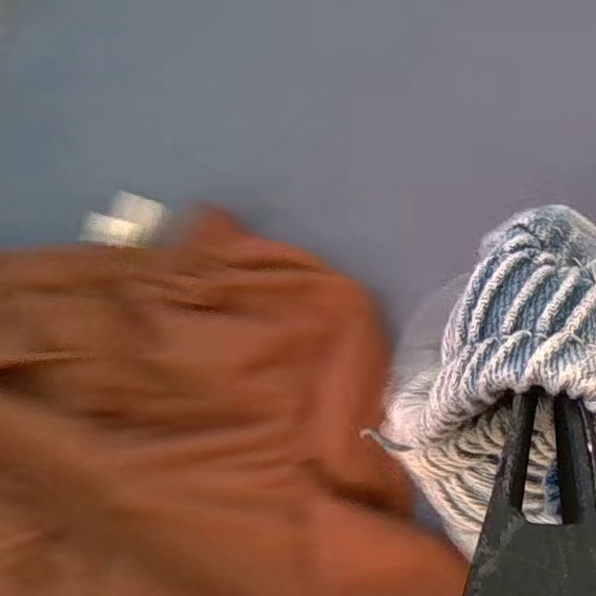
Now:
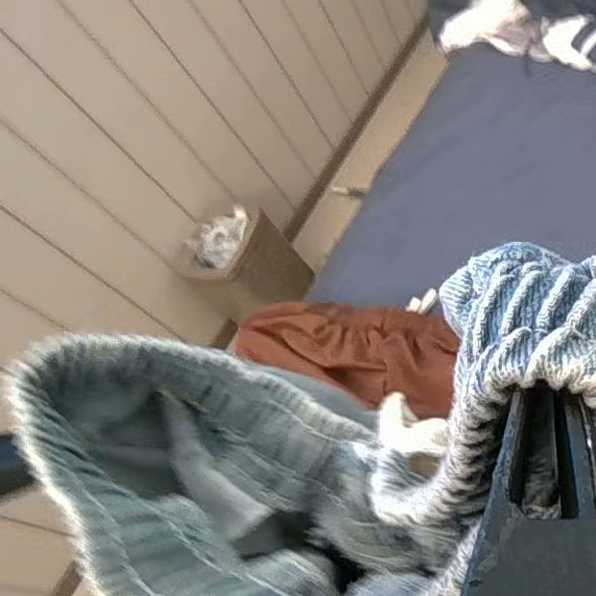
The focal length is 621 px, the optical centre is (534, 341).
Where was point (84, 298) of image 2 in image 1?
out of view
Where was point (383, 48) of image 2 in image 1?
out of view
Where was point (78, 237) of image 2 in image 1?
out of view
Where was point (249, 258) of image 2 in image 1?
out of view
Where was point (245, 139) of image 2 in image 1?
out of view
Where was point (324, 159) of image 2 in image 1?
out of view
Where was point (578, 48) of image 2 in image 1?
out of view
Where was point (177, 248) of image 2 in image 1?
out of view
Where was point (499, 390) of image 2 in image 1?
on the gripper
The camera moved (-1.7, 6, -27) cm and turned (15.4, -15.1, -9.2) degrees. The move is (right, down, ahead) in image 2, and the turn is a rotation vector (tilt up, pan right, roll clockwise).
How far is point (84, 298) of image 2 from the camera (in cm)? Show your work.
In image 1: out of view, so can't triangulate
Depth ≈ 139.4 cm
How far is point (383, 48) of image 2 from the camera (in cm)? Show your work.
In image 1: out of view, so can't triangulate
Depth ≈ 226.0 cm
